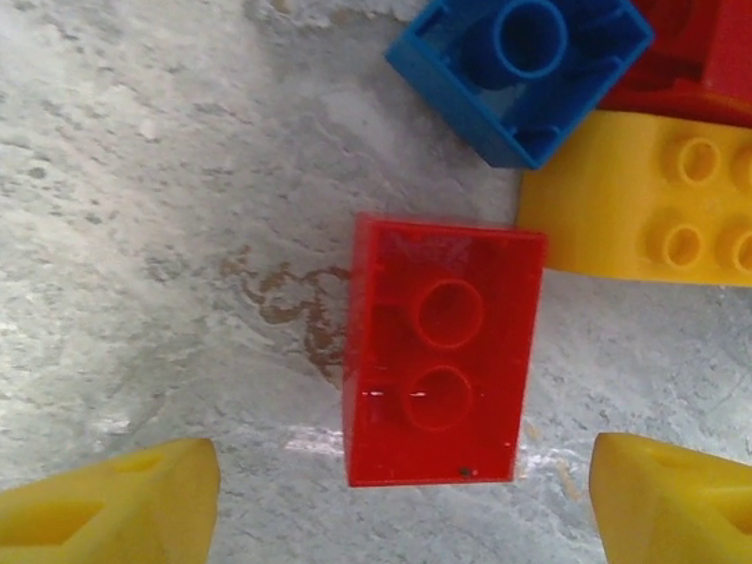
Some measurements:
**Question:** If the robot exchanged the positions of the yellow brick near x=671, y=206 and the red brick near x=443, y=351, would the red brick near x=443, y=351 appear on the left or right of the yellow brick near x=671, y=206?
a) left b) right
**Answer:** b)

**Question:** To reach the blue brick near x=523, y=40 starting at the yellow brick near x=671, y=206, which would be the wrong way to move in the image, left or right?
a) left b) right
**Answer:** b)

